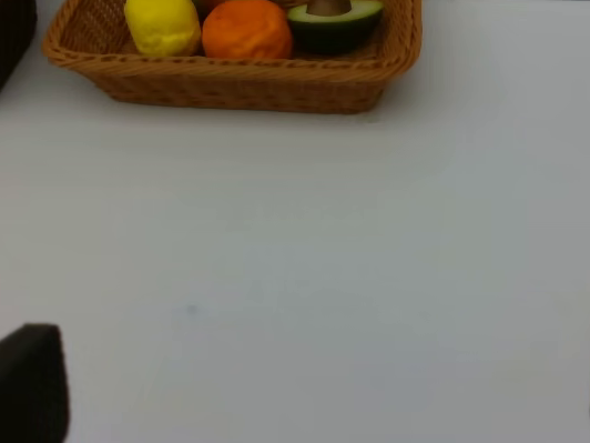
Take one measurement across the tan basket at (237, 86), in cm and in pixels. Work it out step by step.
Physical span ≈ 29.6 cm
Edges: (53, 20), (422, 27)
Span in the image = √((422 - 53)² + (27 - 20)²) = 369 px
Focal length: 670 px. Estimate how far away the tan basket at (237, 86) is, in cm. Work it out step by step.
Distance from the camera = focal length · physical span / span in the image = 670 · 29.6 / 369 = 53.7 cm
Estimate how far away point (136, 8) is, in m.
0.55
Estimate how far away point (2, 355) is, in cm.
10.0
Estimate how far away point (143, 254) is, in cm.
47.2
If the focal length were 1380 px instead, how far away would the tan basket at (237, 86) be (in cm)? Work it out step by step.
Distance from the camera = focal length · physical span / span in the image = 1380 · 29.6 / 369 = 110.7 cm
